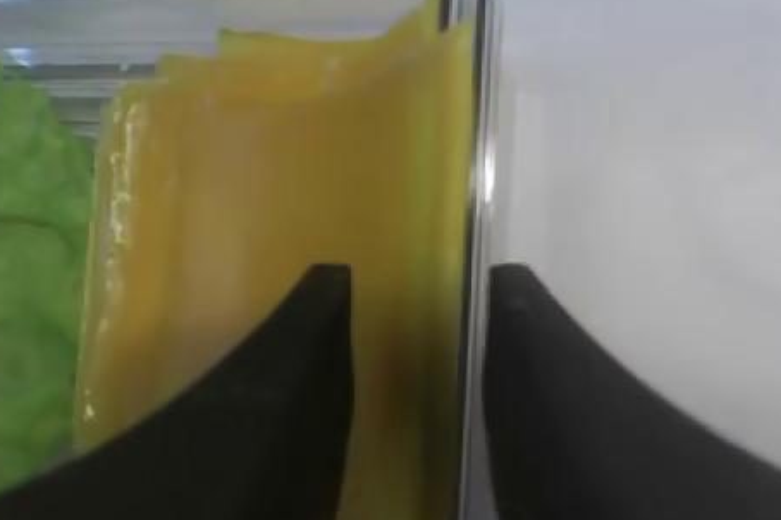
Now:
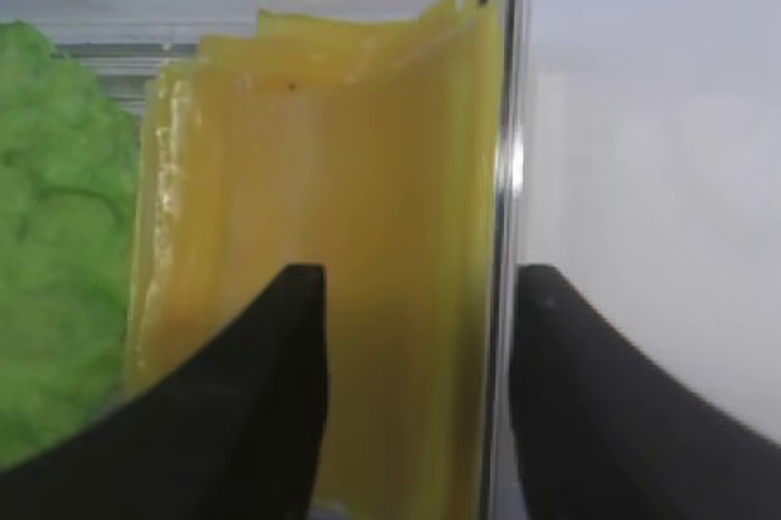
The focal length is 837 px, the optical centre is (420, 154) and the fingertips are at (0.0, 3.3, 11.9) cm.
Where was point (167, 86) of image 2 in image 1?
[122, 109]
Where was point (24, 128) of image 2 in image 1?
out of view
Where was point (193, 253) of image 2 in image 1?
[145, 287]
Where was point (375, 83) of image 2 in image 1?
[339, 100]
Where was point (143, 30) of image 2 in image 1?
[100, 50]
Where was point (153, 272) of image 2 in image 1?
[104, 308]
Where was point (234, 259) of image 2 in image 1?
[188, 291]
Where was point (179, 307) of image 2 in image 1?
[130, 345]
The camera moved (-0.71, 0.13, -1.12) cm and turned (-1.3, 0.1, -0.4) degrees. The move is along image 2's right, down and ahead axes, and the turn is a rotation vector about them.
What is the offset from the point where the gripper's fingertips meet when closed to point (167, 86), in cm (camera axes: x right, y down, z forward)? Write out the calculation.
Match in image 1: (122, 109)
Lens distortion: small
Corrected for the turn = (122, 109) rotated by (1.3, -0.1, 0.4) degrees = (120, 88)
Parallax in x = 120 − 167 = -47 px
Pixels from centre = 120 − 420 = -300 px
Depth = (focal length × move right − pixels from centre × move ahead) ÷ parallax = (837 × (-0.71) − (-300) × (-1.12)) ÷ (-47) = (-594.27 − 336) ÷ (-47) = -930.27 ÷ (-47) = 19.8 cm
Right of the camera = (x − centre x) × depth ÷ focal length = (167 − 420) × 19.8 ÷ 837 = -6.0 cm
Down from the camera = (y − centre y) × depth ÷ focal length = (86 − 154) × 19.8 ÷ 837 = -1.6 cm
Offset = (right, down, depth) − fingertips = (-6.0, -1.6, 19.8) − (0.0, 3.3, 11.9) = (-6.0, -4.9, 7.9) cm
Would the fingertips close on that exact spot? no
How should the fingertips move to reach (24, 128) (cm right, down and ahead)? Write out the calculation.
Match in image 1: out of view, so can't triangulate
Estimated depth ≈ 20.7 cm
Right of the camera = (x − centre x) × depth ÷ focal length = (24 − 420) × 20.7 ÷ 837 = -9.8 cm
Down from the camera = (y − centre y) × depth ÷ focal length = (128 − 154) × 20.7 ÷ 837 = -0.6 cm
Offset = (right, down, depth) − fingertips = (-9.8, -0.6, 20.7) − (0.0, 3.3, 11.9) = (-9.8, -3.9, 8.8) cm
Would the fingertips close on that exact spot? no
